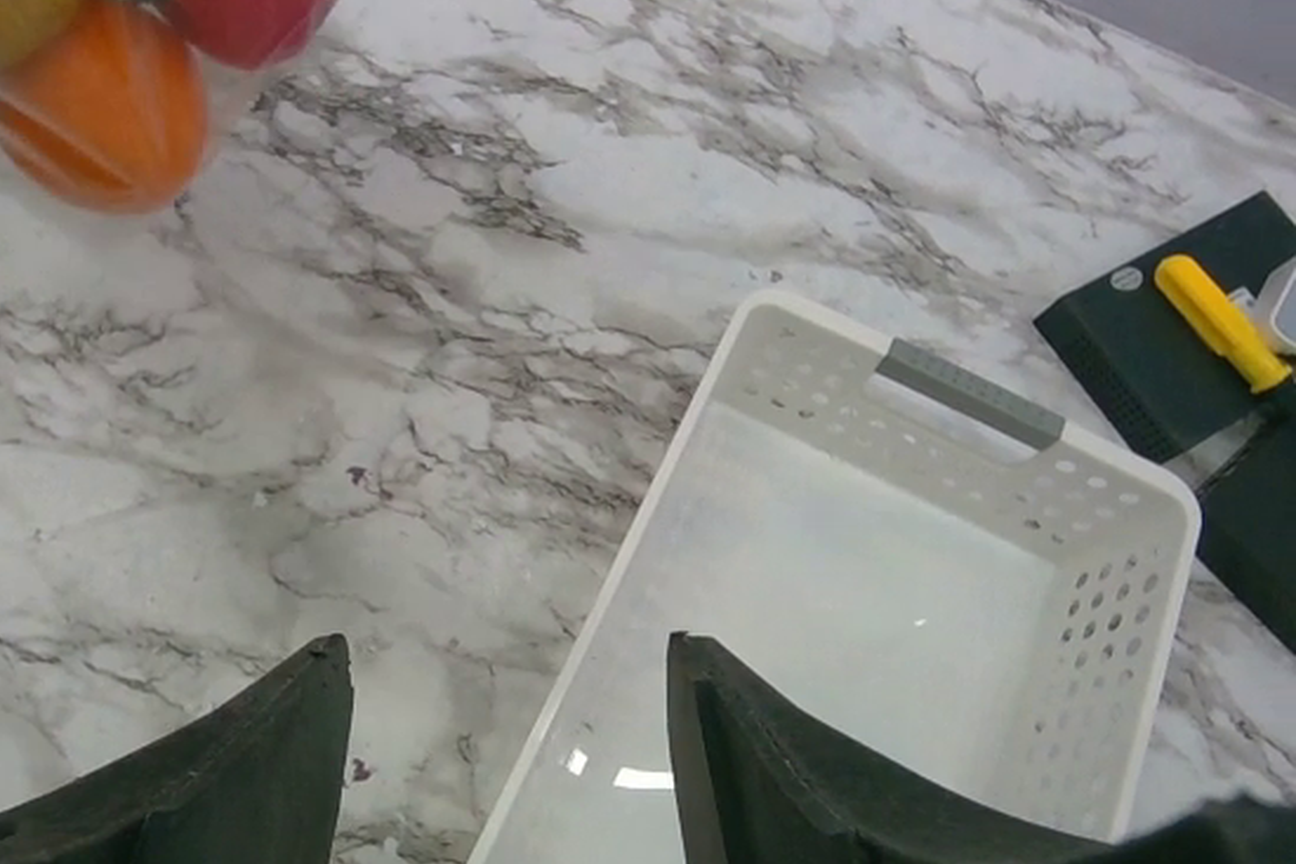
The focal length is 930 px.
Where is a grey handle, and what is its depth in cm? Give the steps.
Position in the image: (910, 368)
Opposite edges: (886, 354), (1058, 437)
Span in the image = √((1058 - 886)² + (437 - 354)²) = 191 px
True span ≈ 7.9 cm
Depth = focal length × true span / span in the image = 930 × 7.9 / 191 = 38.5 cm
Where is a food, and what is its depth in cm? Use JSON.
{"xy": [100, 116], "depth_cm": 27.5}
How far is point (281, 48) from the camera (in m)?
0.323
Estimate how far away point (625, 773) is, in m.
0.402
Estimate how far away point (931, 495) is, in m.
0.449
